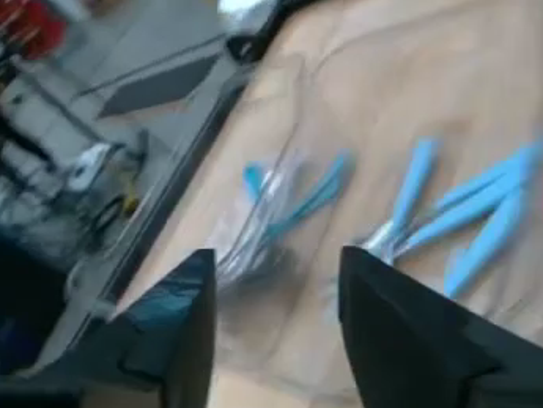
**How far into the scene is pixel x=309, y=356, counting from the camera, in m? Roughly is fine. Format: JSON**
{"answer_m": 0.38}

**Please report the distance between the lens and pixel x=513, y=227. In m, please. Roughly is fine. Format: JSON**
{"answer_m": 0.34}

**How far off is pixel x=93, y=252 from whoever took this picture, in m? Roughly is fine. Format: JSON**
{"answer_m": 2.82}

**how far away is pixel x=461, y=202 from the camera in this shot
In m, please. Roughly is fine. Format: JSON**
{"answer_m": 0.37}

**Pixel x=68, y=48 is how far from the camera, in m? Roughly is fine. Format: JSON**
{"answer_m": 4.61}

**Which is farther away in this picture, pixel x=230, y=352 or pixel x=298, y=172? Format: JSON**
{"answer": "pixel x=298, y=172"}

